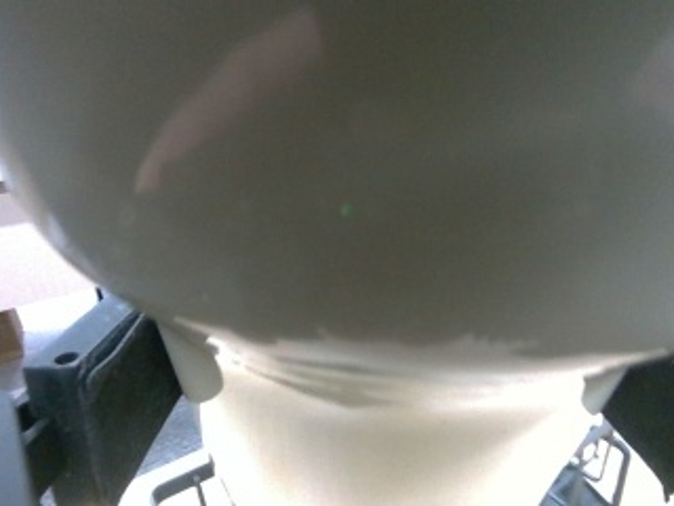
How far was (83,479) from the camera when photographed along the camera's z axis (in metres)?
0.068

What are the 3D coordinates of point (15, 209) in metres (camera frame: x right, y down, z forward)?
(-0.824, -0.111, 1.174)

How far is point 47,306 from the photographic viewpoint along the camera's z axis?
76.67 inches

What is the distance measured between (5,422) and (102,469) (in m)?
0.016

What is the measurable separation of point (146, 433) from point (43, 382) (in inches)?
0.89

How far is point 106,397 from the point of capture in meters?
0.069

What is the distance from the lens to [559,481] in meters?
0.274

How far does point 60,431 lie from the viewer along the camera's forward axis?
6.6 centimetres

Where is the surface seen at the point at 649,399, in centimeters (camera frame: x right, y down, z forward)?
(5.3, 2.5, 7.7)

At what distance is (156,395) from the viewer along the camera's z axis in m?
0.083

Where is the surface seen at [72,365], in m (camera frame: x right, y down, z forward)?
(-0.037, 0.016, 0.064)

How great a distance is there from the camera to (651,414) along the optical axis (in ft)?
0.251

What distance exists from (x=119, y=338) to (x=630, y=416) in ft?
0.294

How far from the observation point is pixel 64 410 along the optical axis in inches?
2.55

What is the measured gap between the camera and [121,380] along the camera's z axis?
0.072m
